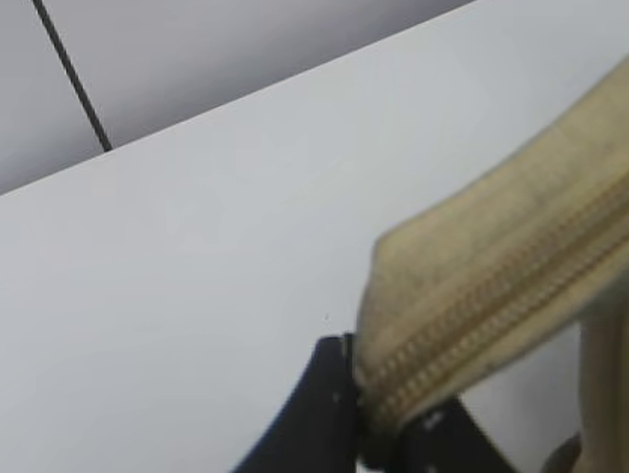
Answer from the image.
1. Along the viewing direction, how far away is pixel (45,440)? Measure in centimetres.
Around 36.1cm.
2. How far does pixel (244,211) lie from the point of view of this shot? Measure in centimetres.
44.6cm, roughly.
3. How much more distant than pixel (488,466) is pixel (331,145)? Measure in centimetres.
My estimate is 39.6cm.
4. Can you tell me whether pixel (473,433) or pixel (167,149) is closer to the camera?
That's pixel (473,433).
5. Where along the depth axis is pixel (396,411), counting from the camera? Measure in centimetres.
Close to 9.4cm.
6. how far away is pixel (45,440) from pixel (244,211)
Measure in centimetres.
Best guess: 16.1cm.
